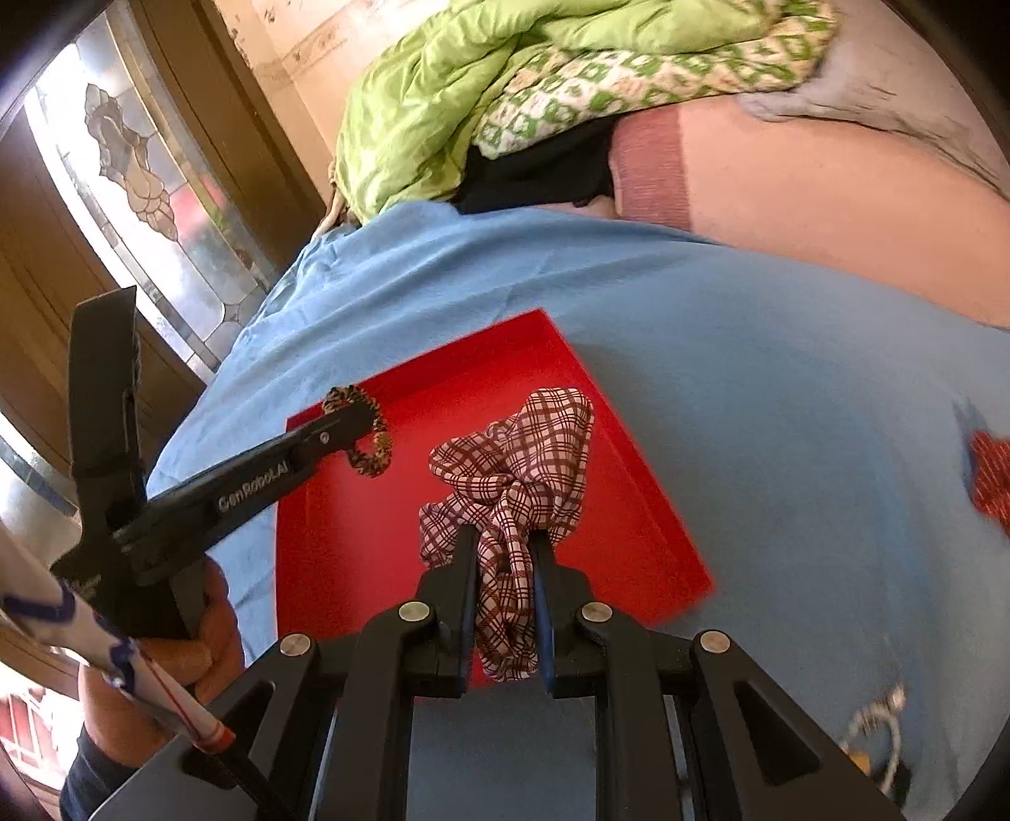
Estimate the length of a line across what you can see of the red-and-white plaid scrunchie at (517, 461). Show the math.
True size ~ 4.9 cm
Edges: (419, 516), (563, 538)
Size in the image = sqrt((563 - 419)**2 + (538 - 516)**2) = 146 px
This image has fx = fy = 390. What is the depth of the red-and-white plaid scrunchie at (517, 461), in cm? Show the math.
Distance = focal length * true size / size in the image = 390 * 4.9 / 146 = 13.1 cm
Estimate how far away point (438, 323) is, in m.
0.367
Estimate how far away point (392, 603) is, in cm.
21.5
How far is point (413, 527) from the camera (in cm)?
24.4
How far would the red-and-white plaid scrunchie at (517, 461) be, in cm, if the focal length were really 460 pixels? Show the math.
Distance = focal length * true size / size in the image = 460 * 4.9 / 146 = 15.4 cm
